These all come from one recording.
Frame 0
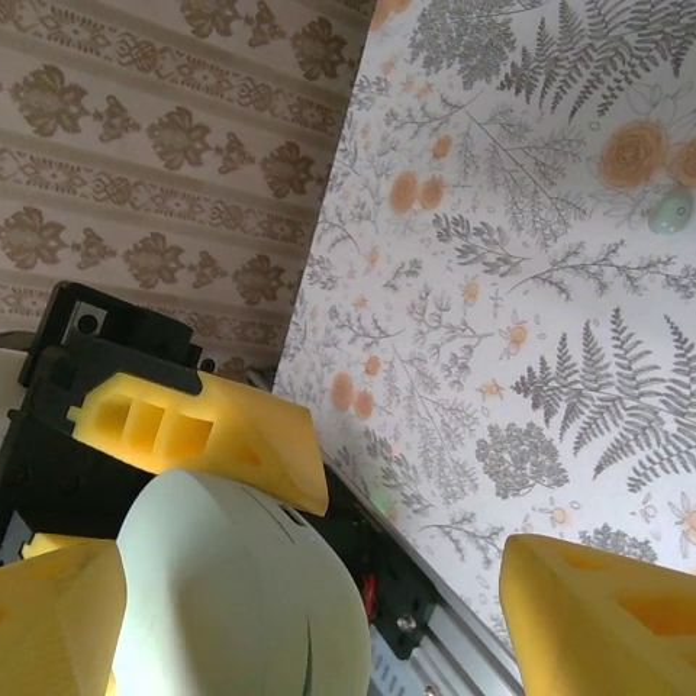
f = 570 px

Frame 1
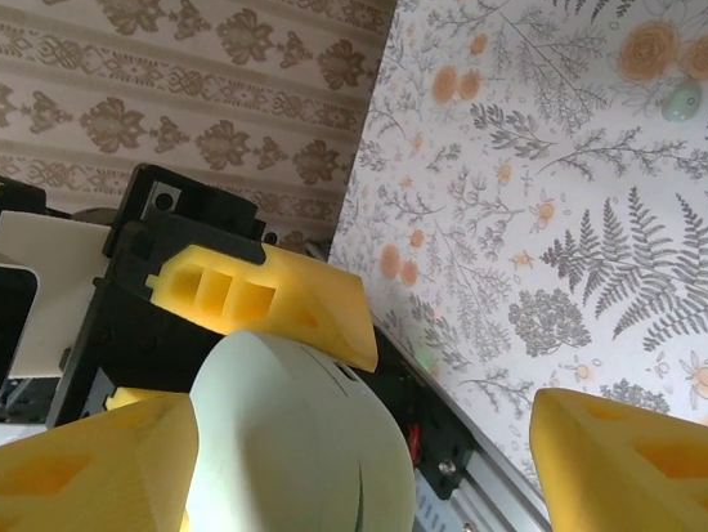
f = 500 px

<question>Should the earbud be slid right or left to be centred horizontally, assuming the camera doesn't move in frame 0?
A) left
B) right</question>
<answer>A) left</answer>
